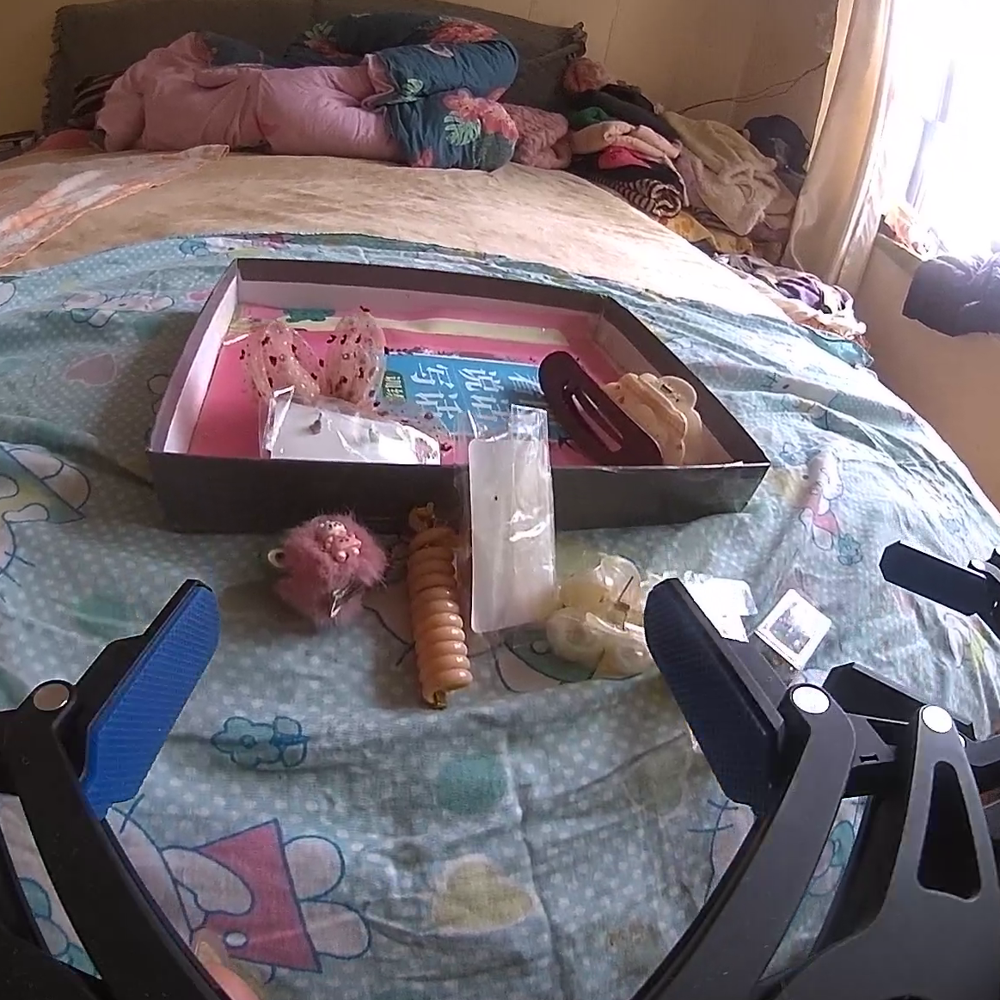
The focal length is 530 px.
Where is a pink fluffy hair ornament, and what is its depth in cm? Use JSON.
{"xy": [326, 561], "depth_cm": 16.4}
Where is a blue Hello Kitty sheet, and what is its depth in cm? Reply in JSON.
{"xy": [393, 805], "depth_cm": 13.1}
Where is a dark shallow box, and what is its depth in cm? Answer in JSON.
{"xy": [206, 494], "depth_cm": 18.9}
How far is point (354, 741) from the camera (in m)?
0.141
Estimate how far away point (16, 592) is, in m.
0.150
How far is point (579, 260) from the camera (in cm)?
65.3
